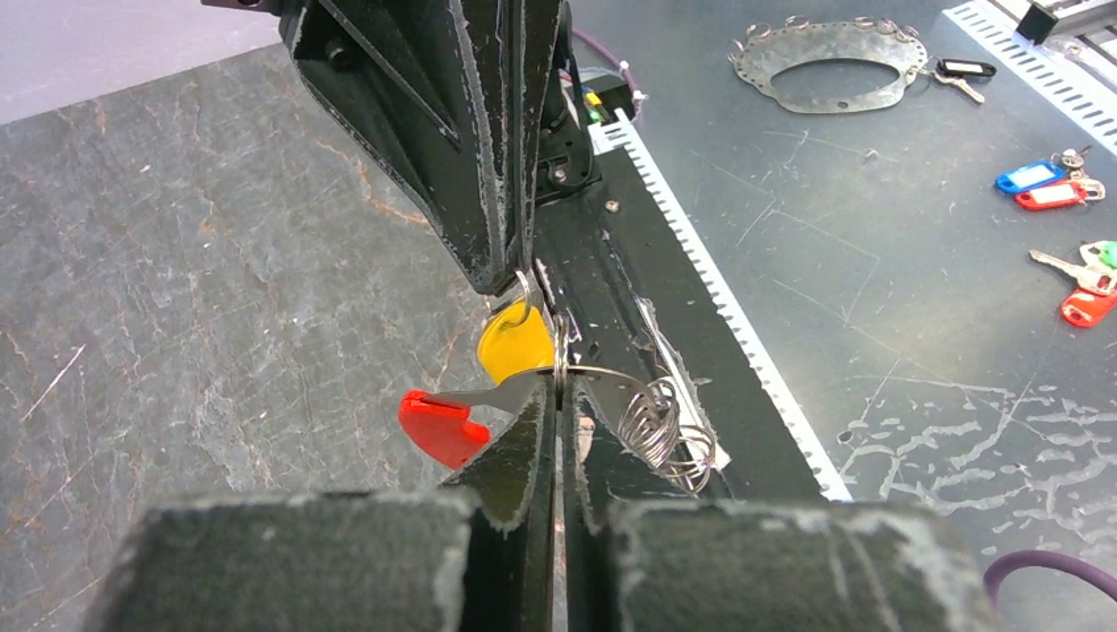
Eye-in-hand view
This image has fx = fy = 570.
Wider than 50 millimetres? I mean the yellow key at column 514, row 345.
no
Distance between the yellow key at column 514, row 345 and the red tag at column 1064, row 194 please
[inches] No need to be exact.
19
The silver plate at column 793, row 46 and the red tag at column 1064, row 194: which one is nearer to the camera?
red tag
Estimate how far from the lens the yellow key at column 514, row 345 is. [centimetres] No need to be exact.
15
